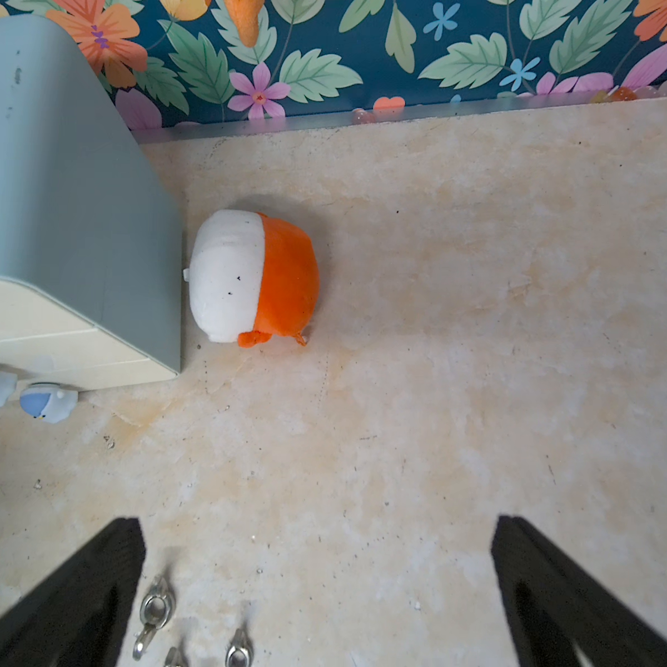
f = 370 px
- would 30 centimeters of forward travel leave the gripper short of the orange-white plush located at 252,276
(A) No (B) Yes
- (A)
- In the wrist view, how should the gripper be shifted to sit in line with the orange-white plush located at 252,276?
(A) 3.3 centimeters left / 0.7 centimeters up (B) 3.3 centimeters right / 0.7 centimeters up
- (A)
